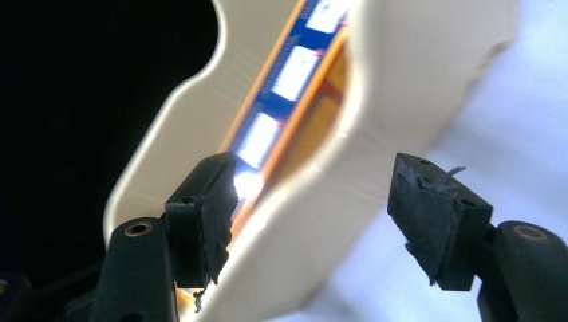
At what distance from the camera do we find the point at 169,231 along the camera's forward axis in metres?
0.067

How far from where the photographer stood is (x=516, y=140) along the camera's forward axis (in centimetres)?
22.1

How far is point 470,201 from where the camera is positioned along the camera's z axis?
6.8 centimetres

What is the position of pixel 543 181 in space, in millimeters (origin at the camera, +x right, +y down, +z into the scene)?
(184, 15, 205)

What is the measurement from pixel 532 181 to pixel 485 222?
195mm

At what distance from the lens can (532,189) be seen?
20.7 centimetres

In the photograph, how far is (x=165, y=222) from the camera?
68 millimetres

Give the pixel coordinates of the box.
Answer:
(295, 74)

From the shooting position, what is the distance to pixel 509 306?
5.8 cm

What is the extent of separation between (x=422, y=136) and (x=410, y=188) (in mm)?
165

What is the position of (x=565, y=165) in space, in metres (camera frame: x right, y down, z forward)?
(0.195, 0.003, 0.200)

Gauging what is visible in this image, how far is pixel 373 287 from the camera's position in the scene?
0.243 m

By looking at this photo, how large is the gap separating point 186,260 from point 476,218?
0.068 m

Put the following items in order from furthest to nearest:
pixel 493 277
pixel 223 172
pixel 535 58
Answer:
pixel 535 58
pixel 223 172
pixel 493 277

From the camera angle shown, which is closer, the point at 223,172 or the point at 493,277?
the point at 493,277

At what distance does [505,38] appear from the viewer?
0.241 meters

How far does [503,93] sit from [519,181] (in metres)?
0.074
